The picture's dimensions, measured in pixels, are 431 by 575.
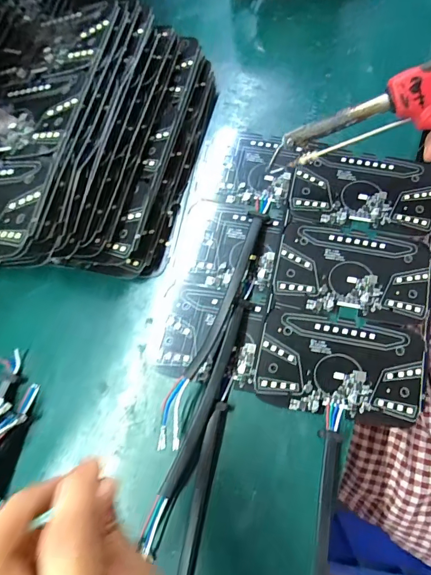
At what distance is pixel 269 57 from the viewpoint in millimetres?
382

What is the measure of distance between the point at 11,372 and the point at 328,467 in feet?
0.859

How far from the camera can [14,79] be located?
35.6cm

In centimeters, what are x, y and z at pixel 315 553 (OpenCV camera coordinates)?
(7.3, 18.2, 26.3)

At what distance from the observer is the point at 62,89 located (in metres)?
0.321

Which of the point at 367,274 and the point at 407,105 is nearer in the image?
the point at 407,105

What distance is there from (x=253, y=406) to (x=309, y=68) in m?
0.338

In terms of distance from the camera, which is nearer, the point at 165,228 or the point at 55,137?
the point at 55,137

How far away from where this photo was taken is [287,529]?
0.902 ft

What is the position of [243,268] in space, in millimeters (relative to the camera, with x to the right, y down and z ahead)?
(30, -18, 331)

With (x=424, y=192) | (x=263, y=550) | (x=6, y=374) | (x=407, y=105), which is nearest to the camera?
(x=407, y=105)

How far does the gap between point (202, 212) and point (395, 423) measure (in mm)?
241

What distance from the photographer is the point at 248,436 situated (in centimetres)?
29.8

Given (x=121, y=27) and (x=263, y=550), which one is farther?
(x=121, y=27)

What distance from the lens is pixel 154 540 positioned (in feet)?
0.968

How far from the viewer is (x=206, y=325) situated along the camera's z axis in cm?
32.7

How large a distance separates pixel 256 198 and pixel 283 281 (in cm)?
8.6

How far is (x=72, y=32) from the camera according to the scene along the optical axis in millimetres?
341

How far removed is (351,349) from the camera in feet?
0.965

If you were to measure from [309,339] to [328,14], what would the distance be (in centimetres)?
35.7

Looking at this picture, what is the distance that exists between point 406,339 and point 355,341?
4.1cm

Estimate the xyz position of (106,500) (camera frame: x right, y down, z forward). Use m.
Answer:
(-0.046, 0.099, 0.198)

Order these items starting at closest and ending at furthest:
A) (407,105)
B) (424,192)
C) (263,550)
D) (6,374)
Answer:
(407,105) < (263,550) < (424,192) < (6,374)
